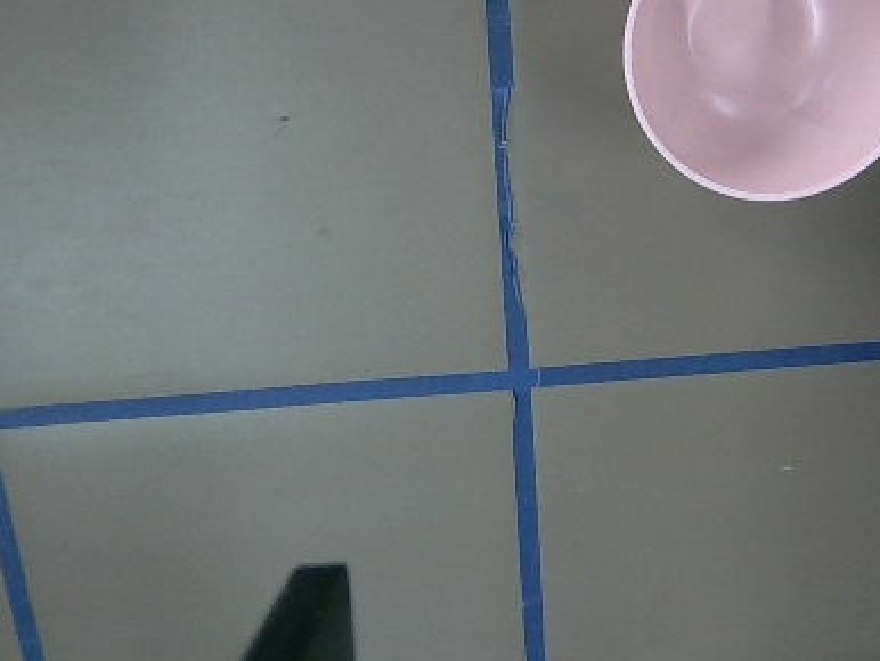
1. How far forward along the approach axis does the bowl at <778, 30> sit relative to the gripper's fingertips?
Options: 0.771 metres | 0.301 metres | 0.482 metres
0.301 metres
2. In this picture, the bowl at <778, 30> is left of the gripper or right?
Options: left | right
right
